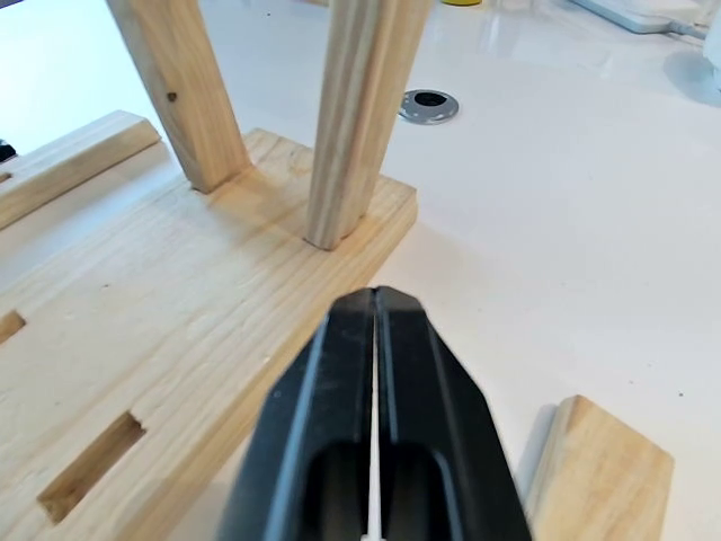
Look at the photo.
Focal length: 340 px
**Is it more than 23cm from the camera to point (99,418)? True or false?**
False.

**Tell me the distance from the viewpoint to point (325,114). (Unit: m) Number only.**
0.128

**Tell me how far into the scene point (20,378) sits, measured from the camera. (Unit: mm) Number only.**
135

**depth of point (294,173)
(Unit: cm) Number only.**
21.9

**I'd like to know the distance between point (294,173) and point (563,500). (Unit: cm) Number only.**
21.0

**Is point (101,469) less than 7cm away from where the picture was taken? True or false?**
False.

